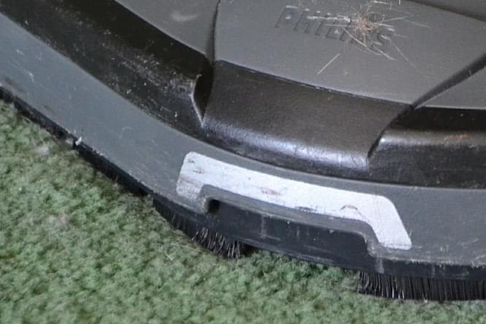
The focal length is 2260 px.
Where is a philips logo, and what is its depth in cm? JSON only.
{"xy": [342, 26], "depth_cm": 47.9}
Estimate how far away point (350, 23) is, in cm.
48.0
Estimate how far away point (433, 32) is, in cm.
47.8
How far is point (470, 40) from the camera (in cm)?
47.7
